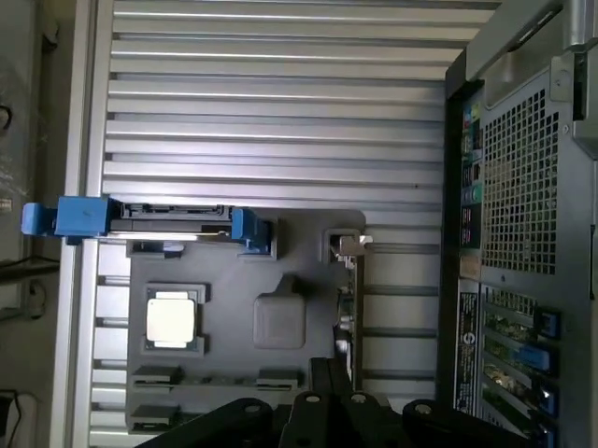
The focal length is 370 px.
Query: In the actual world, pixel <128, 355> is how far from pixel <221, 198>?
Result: 170 millimetres
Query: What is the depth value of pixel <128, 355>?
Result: 338 millimetres
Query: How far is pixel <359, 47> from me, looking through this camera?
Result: 356 millimetres
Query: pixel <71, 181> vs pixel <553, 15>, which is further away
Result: pixel <71, 181>
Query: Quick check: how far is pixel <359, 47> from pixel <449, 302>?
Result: 257 millimetres
